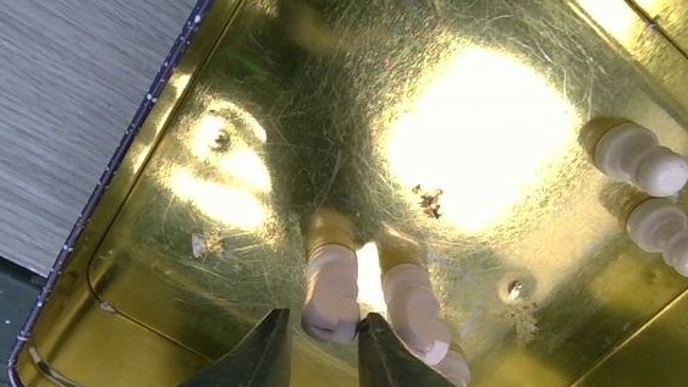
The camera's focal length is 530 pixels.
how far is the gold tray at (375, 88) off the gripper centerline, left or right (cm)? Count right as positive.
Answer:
1.6
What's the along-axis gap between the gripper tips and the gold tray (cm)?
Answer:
5.2
